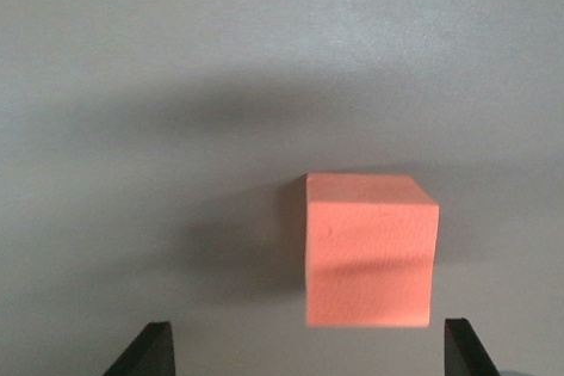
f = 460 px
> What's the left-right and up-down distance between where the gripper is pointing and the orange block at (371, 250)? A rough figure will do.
right: 1 inch and up: 1 inch
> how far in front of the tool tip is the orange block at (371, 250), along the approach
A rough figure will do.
2 inches
